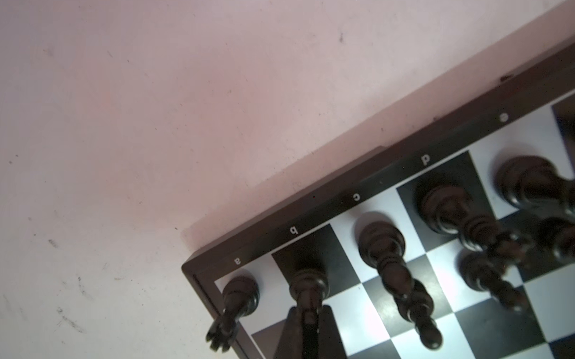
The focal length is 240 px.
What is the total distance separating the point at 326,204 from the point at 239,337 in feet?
0.27

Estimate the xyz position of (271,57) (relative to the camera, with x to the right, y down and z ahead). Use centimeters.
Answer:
(-0.7, -5.3, 11.4)

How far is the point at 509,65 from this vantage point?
0.10m

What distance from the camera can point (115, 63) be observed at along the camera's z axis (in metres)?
0.13

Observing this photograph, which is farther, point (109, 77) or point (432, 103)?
point (109, 77)

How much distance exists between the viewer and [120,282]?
15.0 cm

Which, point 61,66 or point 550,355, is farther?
point 61,66

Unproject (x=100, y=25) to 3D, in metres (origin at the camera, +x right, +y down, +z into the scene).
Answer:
(-0.090, -0.070, 0.124)

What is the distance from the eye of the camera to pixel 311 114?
115 mm

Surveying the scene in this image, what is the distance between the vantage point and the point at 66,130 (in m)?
0.14

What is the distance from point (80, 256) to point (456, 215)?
7.87 inches

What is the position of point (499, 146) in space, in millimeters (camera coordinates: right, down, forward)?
(85, -12, 89)

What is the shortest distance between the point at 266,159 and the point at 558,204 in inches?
4.44

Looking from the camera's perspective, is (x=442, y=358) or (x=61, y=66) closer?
(x=442, y=358)

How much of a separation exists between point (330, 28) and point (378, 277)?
10.9 cm

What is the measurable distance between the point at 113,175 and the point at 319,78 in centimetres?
12.1

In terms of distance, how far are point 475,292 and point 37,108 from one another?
23.7cm

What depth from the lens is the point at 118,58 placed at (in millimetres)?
126

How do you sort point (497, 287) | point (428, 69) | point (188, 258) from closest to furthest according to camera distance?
point (497, 287) → point (428, 69) → point (188, 258)

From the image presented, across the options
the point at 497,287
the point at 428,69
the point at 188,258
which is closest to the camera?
the point at 497,287

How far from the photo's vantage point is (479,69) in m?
0.10

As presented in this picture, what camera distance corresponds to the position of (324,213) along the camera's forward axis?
0.346 ft

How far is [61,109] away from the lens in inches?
5.34
